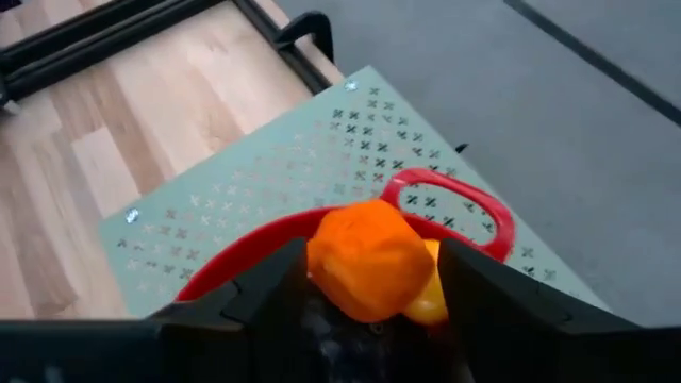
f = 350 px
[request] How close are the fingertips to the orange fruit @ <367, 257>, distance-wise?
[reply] about 0.3 inches
